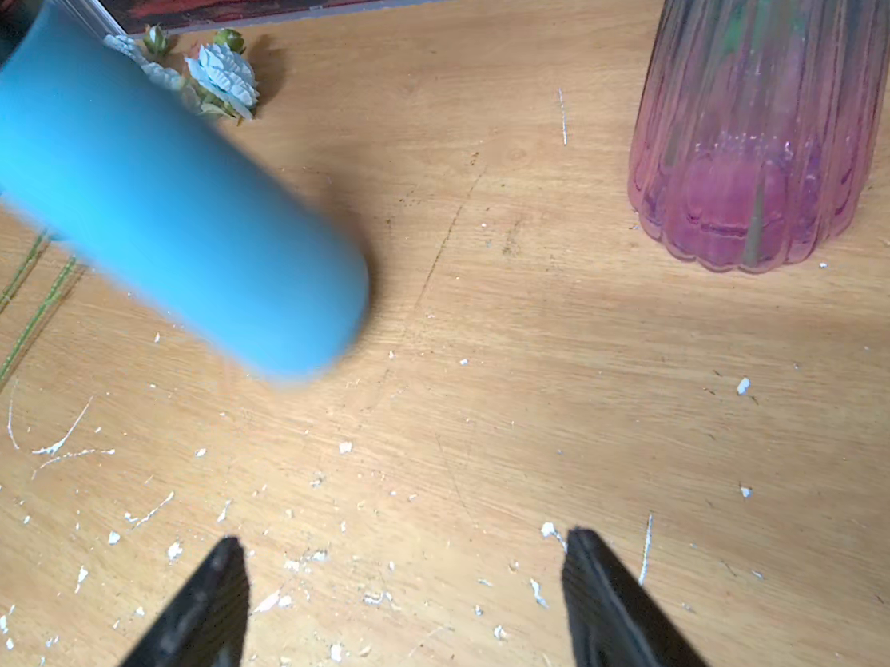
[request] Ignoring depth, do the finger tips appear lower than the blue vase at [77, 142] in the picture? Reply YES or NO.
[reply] YES
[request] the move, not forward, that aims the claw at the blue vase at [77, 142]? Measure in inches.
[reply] 5.0 inches to the left, 1.2 inches up
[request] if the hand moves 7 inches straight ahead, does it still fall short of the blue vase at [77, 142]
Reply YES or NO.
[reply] NO
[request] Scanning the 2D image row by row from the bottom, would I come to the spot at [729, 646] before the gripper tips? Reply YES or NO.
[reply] YES
